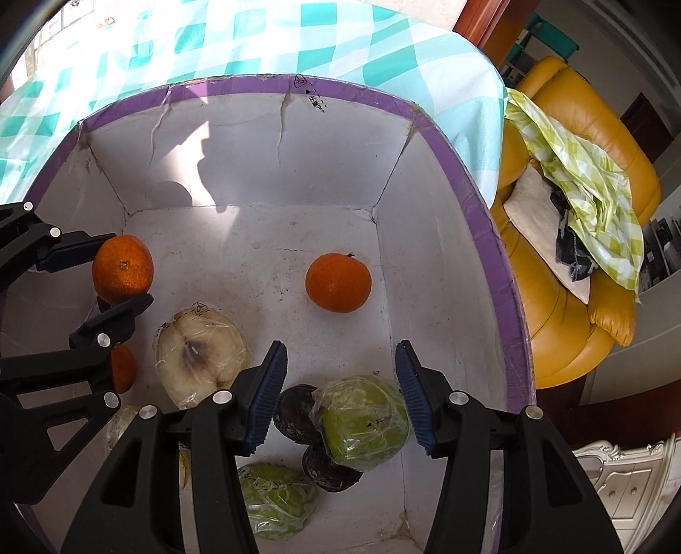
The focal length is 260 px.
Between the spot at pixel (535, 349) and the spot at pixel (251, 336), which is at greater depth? The spot at pixel (535, 349).
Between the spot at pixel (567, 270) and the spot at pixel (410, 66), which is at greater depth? The spot at pixel (567, 270).
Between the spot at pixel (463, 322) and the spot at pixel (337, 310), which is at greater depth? The spot at pixel (337, 310).
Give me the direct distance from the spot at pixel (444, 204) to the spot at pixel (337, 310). About 9.7 cm.
